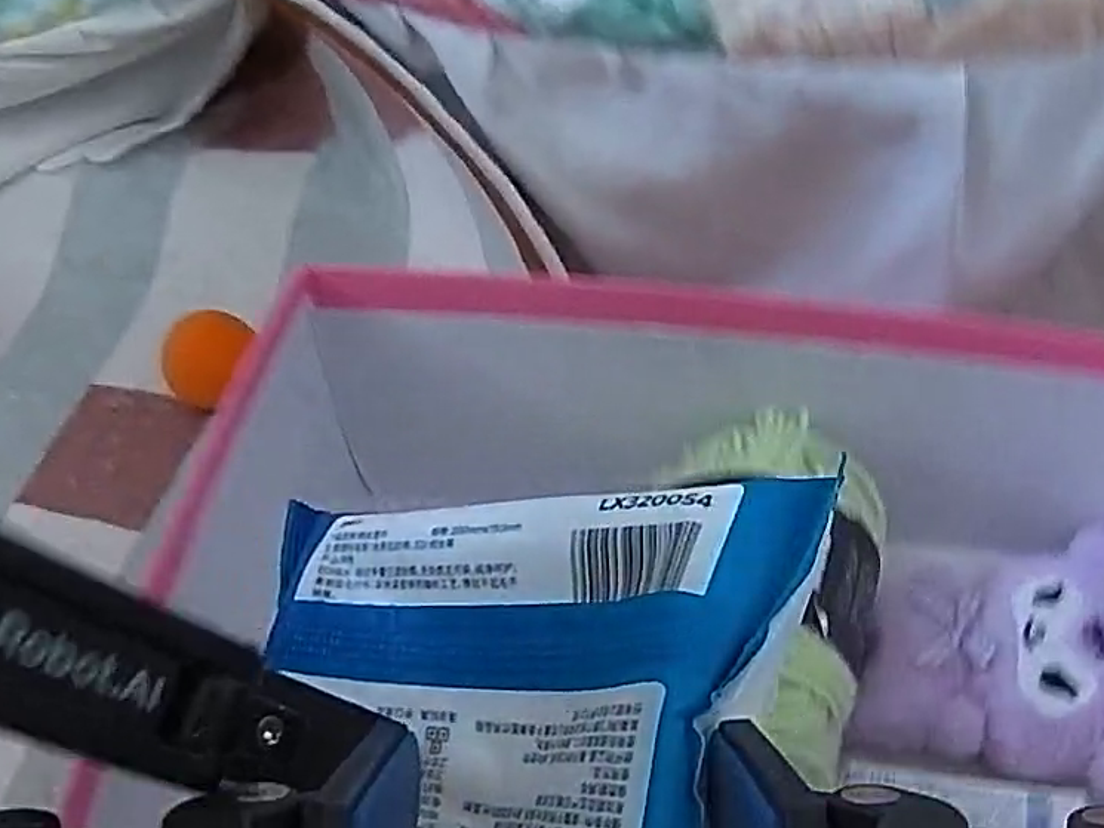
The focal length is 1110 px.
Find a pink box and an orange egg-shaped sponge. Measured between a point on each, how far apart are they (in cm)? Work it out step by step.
Pink box: at (387, 388), depth ≈ 35.3 cm
Orange egg-shaped sponge: at (206, 348), depth ≈ 41.9 cm
Gap in the image plane ≈ 8.7 cm
Depth gap = 41.9 - 35.3 = 6.6 cm
Straight-line distance = sqrt(gap in the image plane^2 + depth gap^2) = sqrt(8.7^2 + 6.6^2) = 10.9 cm
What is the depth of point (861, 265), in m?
0.349
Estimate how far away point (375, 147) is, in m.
0.467
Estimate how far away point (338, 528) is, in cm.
20.4
